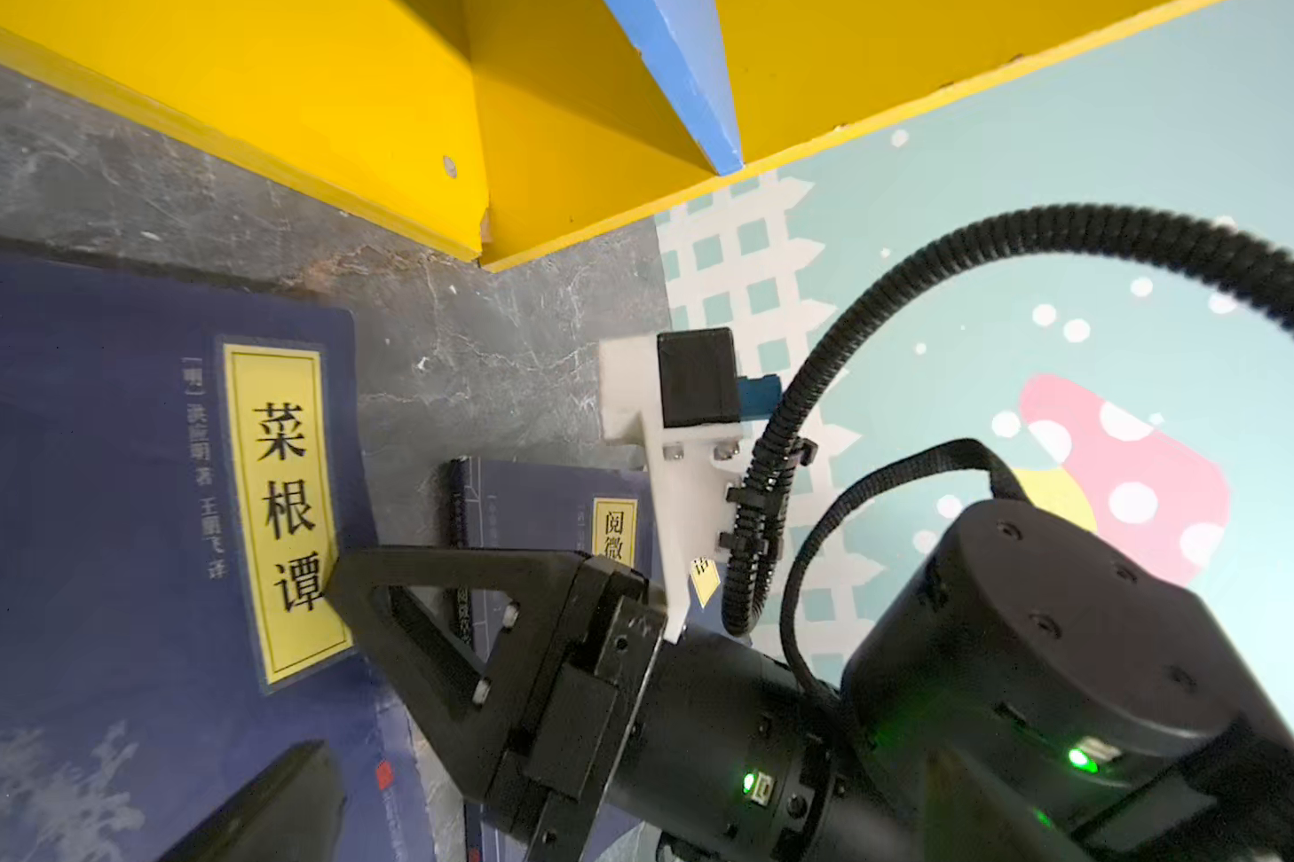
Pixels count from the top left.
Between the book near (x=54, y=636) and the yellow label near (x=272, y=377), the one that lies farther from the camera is the yellow label.
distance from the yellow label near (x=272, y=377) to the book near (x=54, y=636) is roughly 8.3 centimetres
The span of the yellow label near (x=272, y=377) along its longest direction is 9.4 centimetres.
